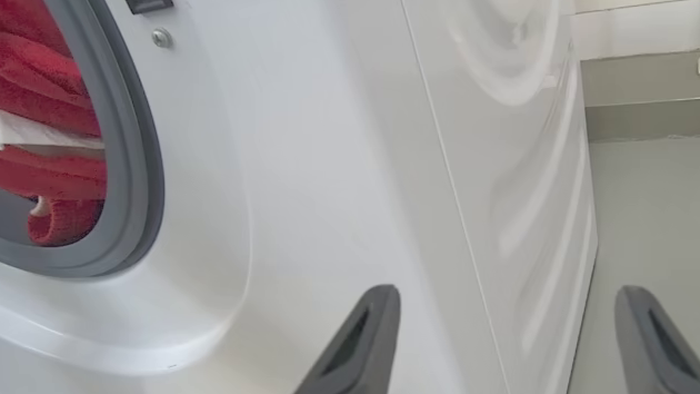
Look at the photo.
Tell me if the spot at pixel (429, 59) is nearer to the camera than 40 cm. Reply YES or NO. YES
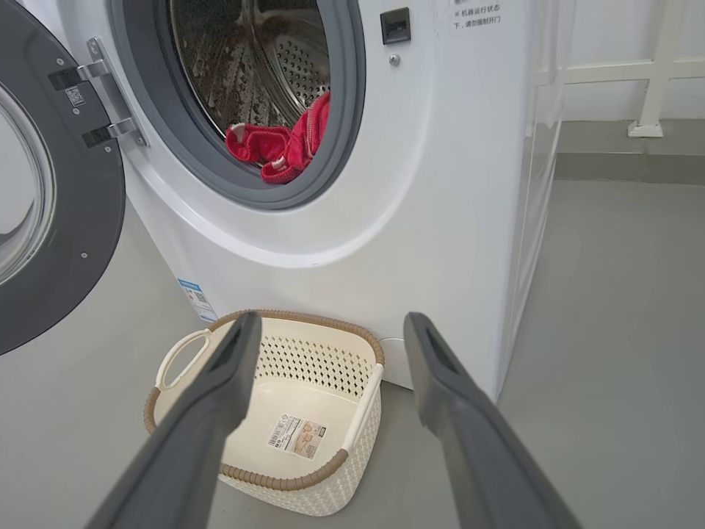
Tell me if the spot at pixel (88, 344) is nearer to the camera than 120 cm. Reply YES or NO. YES
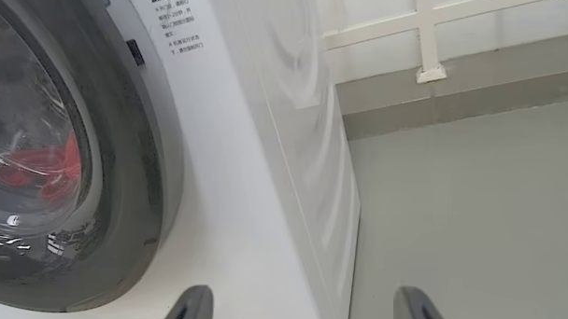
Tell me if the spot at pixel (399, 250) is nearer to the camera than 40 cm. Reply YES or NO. NO
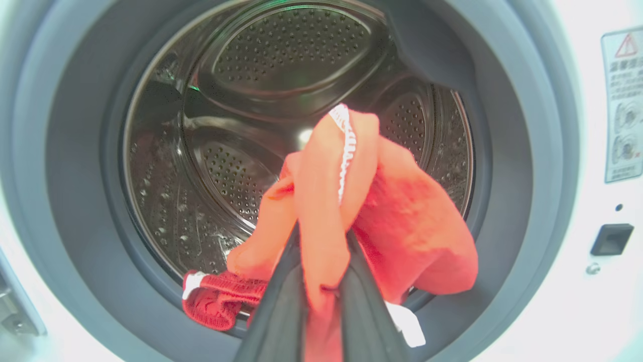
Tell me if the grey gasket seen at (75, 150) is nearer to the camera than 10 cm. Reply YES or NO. NO
